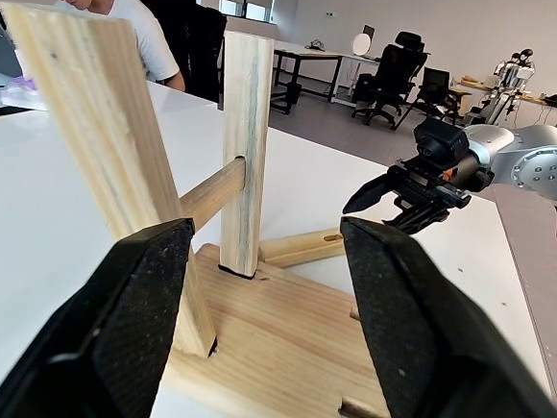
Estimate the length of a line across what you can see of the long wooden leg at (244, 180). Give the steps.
Actual size ~ 20.9 cm
Edges: (242, 275), (249, 36)
Size in pixels = sqrt((249 - 242)**2 + (275 - 36)**2) = 239 px
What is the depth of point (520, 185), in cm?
31.6
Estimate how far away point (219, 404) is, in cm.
21.4
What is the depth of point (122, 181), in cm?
12.4
